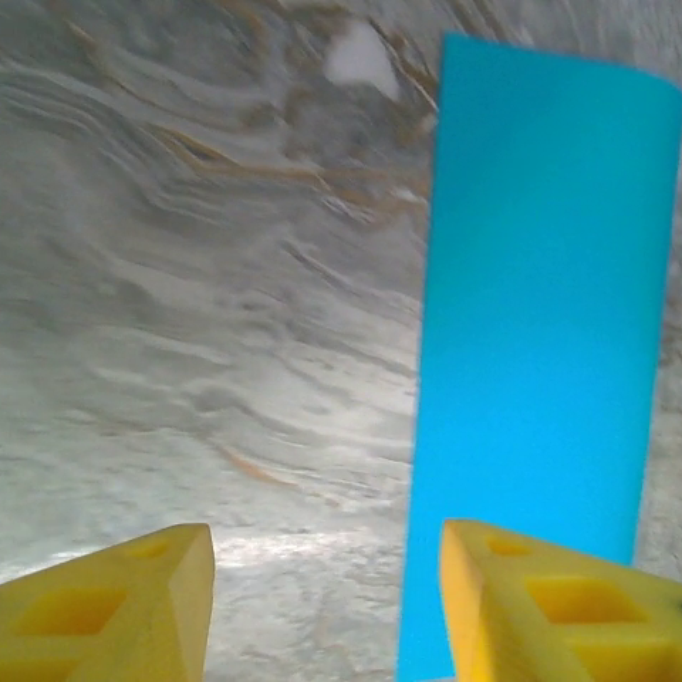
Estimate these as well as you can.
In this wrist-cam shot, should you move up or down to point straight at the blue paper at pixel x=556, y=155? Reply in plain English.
For the fingers to point right at the blue paper at pixel x=556, y=155, the wrist-cam view says move up.
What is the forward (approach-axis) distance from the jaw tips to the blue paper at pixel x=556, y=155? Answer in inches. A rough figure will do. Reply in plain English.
Measured along the approach axis, the fingertips are short of the blue paper at pixel x=556, y=155 by 5 inches.
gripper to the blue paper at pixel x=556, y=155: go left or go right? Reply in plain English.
To grasp the blue paper at pixel x=556, y=155, the jaws have to slide right.
